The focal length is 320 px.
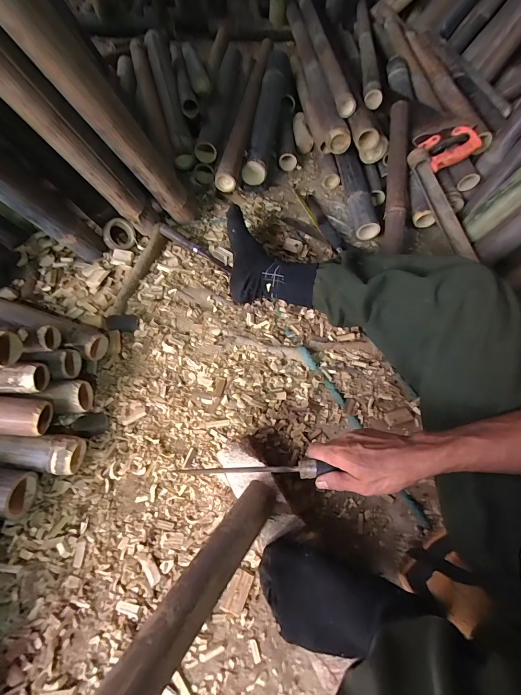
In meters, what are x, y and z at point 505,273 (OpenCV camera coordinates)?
(0.579, -0.176, 0.765)

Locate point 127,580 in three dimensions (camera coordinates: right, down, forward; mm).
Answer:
(-199, 346, 486)

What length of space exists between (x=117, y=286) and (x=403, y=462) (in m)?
0.66

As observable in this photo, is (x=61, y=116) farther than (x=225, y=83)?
No

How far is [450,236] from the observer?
30.44 inches

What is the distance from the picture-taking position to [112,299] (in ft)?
2.33

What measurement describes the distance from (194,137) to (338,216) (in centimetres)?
50.5

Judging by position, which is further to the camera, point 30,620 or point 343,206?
point 343,206

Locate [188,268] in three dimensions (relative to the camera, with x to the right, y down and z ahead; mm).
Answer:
(-174, -189, 764)

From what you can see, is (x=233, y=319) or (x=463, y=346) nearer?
(x=463, y=346)

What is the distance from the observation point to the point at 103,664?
1.451 ft

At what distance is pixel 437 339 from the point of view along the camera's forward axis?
0.49 meters

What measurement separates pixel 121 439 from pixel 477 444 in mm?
541

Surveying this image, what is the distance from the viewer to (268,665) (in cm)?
45.6

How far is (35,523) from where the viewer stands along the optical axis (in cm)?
50.4

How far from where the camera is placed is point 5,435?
50.0cm

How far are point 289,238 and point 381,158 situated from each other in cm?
38.2

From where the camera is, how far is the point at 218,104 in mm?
925

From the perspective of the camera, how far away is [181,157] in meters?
0.91

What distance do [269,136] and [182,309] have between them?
675mm

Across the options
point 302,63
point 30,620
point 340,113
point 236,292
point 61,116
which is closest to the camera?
point 30,620

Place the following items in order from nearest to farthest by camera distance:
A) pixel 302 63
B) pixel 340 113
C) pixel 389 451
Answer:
pixel 389 451 < pixel 340 113 < pixel 302 63

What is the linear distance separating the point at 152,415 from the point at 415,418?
507 mm
